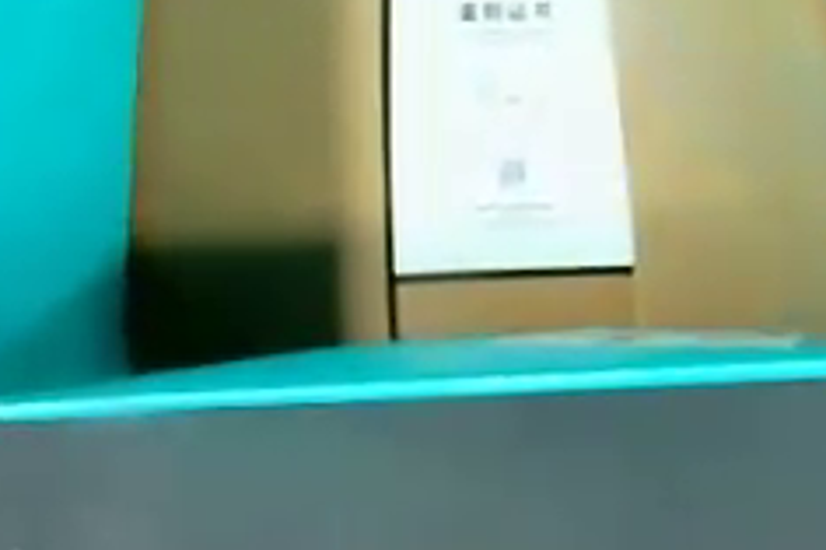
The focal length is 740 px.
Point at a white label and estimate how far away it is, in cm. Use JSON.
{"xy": [512, 180], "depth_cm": 34.7}
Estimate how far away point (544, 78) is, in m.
0.346
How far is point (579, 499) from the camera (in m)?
0.350
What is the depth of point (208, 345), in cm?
34.6
